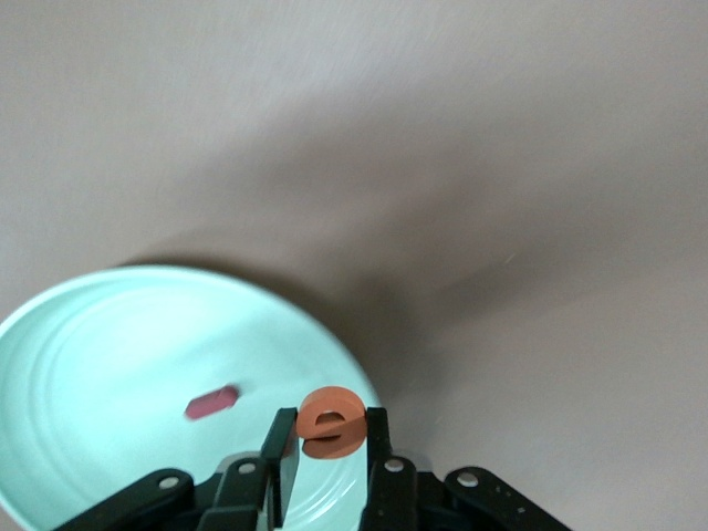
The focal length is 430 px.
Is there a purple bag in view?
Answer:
No.
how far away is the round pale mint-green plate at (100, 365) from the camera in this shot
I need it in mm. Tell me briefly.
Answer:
208 mm from the camera.
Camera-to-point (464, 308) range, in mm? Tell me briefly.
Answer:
About 209 mm from the camera.
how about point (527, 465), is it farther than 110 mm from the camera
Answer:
Yes.
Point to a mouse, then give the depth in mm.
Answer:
I don't see the mouse anywhere in the frame.
